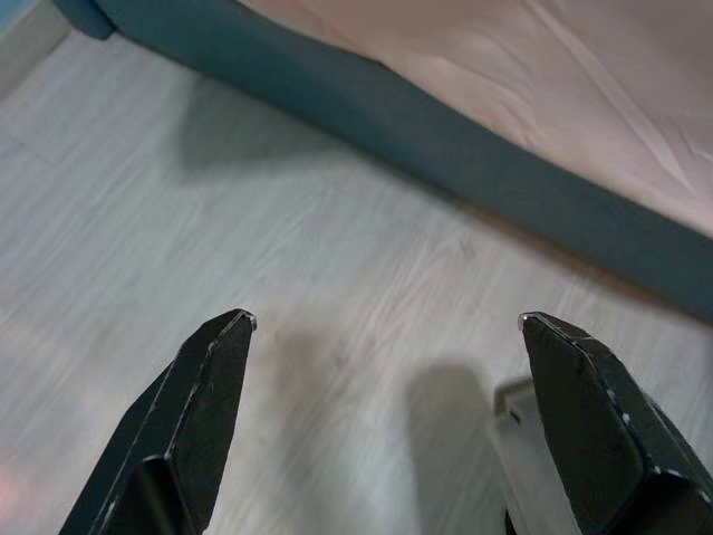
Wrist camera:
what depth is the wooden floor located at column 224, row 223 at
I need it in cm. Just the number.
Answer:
66.8
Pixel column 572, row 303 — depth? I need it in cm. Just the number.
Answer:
55.7
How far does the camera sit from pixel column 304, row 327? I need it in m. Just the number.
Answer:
0.598
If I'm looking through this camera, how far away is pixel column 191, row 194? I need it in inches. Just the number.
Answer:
27.4
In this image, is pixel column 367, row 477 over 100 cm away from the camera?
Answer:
No
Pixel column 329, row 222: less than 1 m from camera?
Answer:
Yes
